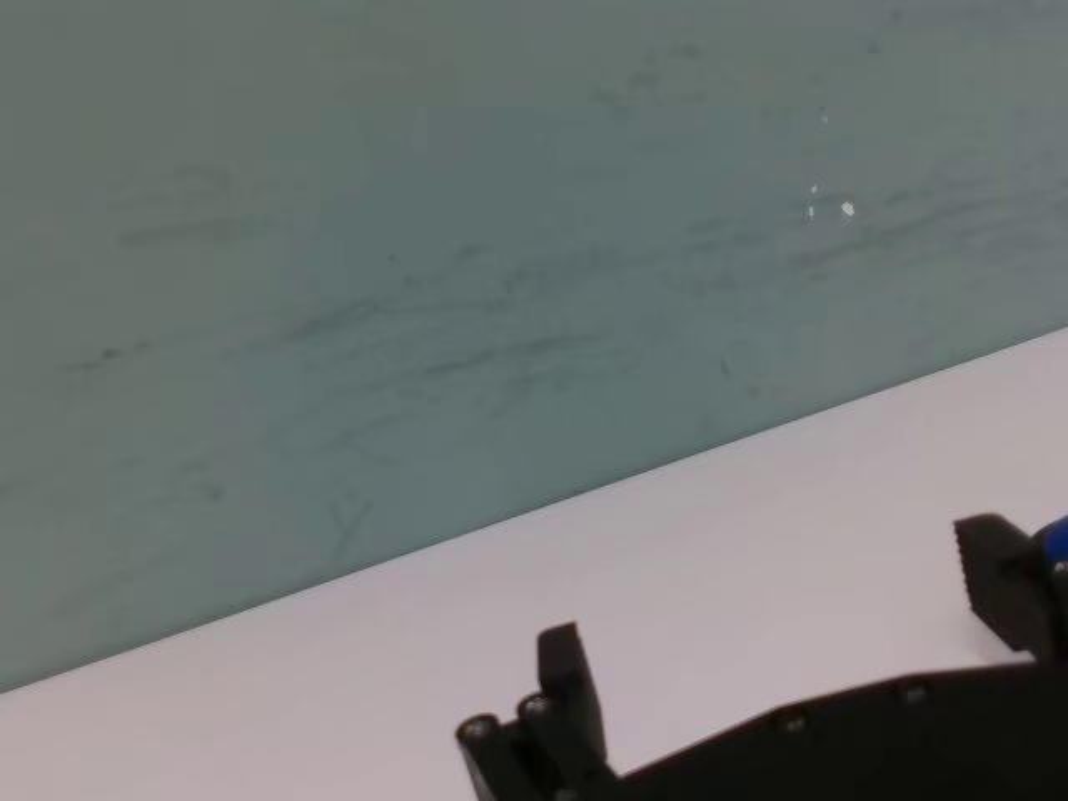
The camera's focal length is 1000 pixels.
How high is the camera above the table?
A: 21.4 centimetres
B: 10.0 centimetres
A
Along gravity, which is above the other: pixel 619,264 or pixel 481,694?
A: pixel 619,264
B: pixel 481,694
A
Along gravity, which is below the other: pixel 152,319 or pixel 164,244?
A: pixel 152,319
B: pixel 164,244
A
